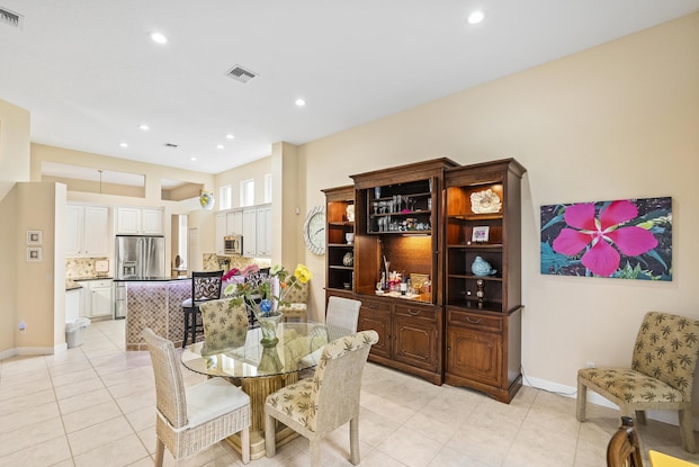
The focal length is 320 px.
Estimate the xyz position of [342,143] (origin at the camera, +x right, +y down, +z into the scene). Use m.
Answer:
(-0.11, -1.51, 5.38)

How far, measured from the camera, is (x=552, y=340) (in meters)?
3.31

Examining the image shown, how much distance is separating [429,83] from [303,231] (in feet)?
10.9

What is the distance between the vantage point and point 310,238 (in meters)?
5.82

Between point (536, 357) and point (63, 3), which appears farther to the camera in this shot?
point (536, 357)

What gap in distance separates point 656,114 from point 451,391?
3.21m

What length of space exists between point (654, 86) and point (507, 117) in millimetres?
1214

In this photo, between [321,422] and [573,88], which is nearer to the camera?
[321,422]

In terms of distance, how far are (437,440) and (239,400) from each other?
61.6 inches

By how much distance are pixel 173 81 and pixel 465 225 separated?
385cm

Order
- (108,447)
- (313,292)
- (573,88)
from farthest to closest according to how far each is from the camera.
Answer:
1. (313,292)
2. (573,88)
3. (108,447)

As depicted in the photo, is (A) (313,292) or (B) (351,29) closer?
(B) (351,29)

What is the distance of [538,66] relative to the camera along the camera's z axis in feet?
11.1

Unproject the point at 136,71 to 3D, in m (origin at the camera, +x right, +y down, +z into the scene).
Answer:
(-2.35, -1.79, 3.55)

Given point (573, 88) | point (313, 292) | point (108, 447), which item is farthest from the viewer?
point (313, 292)

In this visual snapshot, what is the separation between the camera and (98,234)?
7.05 metres

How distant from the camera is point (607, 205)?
9.78ft

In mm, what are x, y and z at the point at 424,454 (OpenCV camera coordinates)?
(559, 1633, 2386)

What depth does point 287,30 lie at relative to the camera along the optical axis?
288 cm

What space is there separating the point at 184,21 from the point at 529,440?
4470 mm

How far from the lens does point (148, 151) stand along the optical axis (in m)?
6.55

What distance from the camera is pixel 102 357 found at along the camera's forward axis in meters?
4.46

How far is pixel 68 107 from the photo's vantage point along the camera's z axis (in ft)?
14.8
